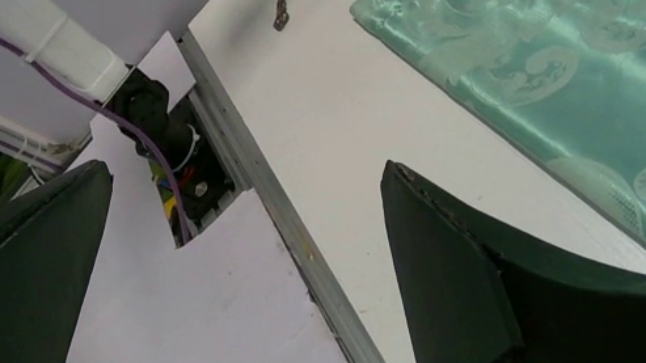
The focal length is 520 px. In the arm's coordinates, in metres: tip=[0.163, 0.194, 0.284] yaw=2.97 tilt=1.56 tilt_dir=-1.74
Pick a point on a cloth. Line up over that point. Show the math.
Cloth: at (556, 15)
Spot straight below the gripper: (543, 352)
Offset right in the picture ~ 0.088 m
Offset up in the picture ~ 0.242 m
Picture right, in the arm's axes = (cos(yaw), sin(yaw)) = (cos(2.97), sin(2.97)) = (-0.985, 0.171)
Picture up, in the arm's axes = (-sin(yaw), cos(yaw)) = (-0.171, -0.985)
Move = offset right * picture right + offset up * picture up = 0.088 * (-0.985, 0.171) + 0.242 * (-0.171, -0.985) = (-0.128, -0.223) m
New position = tip + move = (0.163, 0.194) + (-0.128, -0.223) = (0.035, -0.029) m
Distance to move = sqrt((-0.128)**2 + (-0.223)**2) = 0.257 m
Lined up to begin with (within 0.02 m)? 0.257 >= 0.02, so no
